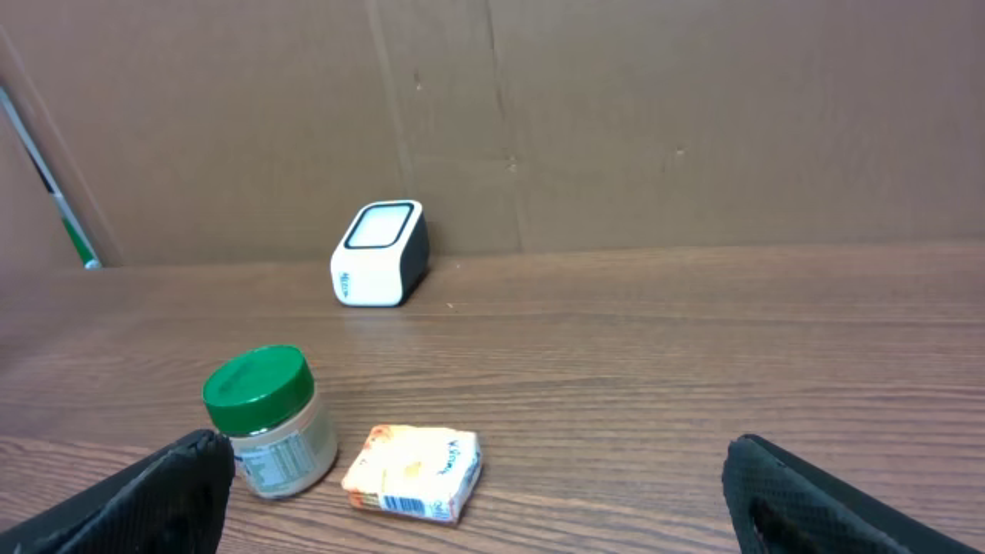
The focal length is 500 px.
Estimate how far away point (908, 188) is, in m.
0.51
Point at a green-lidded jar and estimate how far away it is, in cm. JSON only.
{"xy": [265, 407], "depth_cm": 30.6}
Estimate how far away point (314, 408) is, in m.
0.34
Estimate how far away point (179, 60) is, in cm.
69.1
